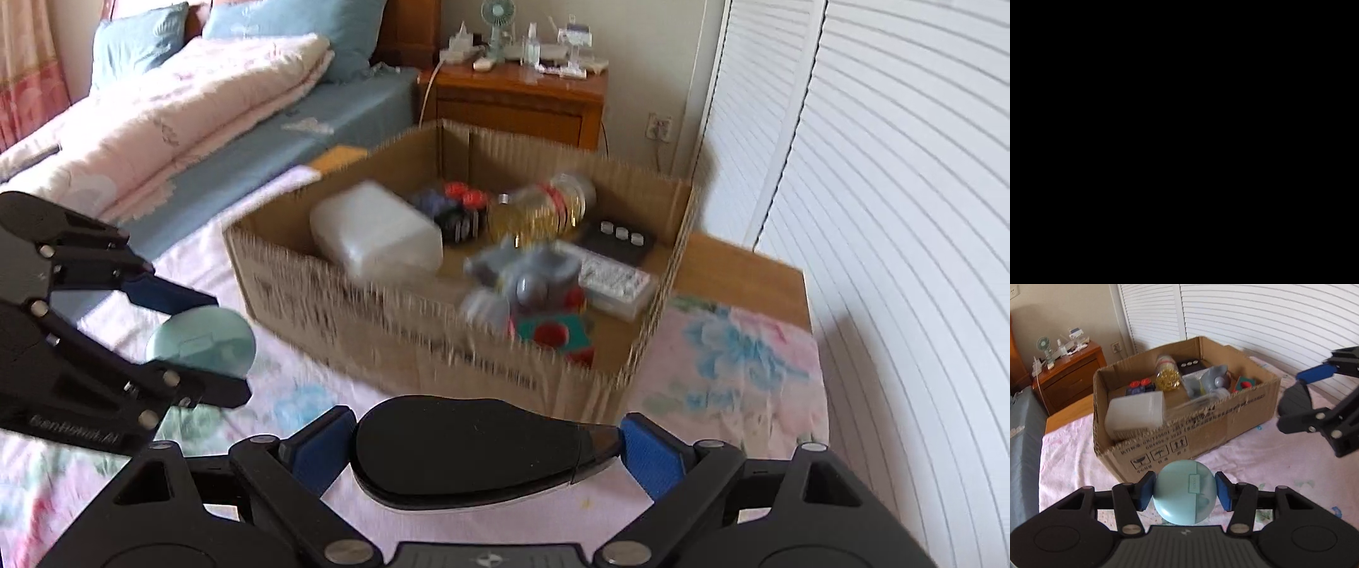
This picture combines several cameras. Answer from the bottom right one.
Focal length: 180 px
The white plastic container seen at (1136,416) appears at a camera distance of 23.5cm.
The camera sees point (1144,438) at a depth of 18.0cm.
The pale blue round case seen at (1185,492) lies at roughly 12.5cm from the camera.
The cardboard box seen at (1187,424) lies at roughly 19.5cm from the camera.
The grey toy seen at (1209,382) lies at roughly 26.2cm from the camera.
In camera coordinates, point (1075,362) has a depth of 86.1cm.
